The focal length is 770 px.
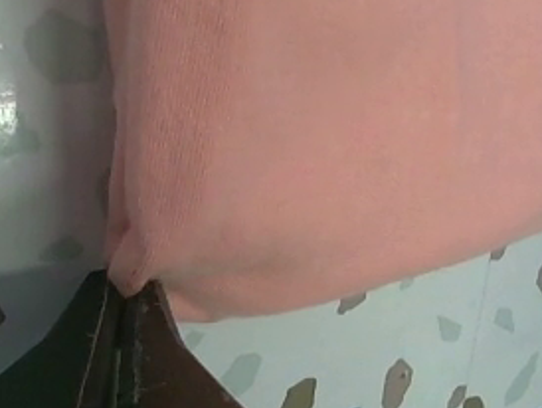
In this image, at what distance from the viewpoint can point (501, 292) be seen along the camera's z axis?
249 millimetres

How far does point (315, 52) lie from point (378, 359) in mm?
110

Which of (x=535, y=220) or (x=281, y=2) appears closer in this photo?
(x=281, y=2)

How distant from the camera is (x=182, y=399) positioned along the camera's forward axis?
0.284 ft

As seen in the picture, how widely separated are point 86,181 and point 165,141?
0.025 m

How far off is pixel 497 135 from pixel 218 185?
3.01 inches

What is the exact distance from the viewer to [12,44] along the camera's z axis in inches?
4.77

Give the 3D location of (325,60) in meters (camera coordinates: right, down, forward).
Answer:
(0.009, -0.025, 0.137)

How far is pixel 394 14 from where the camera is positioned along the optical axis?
144mm

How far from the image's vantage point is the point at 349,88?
14.3 cm

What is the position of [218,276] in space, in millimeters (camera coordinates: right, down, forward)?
(-10, 13, 143)

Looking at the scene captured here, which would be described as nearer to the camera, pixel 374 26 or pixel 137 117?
pixel 137 117

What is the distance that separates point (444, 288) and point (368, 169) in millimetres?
87

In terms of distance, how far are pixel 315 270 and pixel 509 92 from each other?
62mm

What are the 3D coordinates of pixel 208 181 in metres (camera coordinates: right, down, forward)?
(-0.011, -0.004, 0.128)

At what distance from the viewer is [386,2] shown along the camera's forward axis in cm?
14.2

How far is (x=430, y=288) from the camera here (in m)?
0.223

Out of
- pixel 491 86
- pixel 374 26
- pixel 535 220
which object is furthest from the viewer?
pixel 535 220

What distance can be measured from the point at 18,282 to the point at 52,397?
0.185ft

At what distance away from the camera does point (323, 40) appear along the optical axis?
135mm

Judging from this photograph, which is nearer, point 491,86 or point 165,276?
point 165,276

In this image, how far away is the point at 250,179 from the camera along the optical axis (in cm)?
13.3

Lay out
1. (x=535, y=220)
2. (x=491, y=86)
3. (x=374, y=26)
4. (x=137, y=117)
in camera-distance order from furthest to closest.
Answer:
(x=535, y=220)
(x=491, y=86)
(x=374, y=26)
(x=137, y=117)
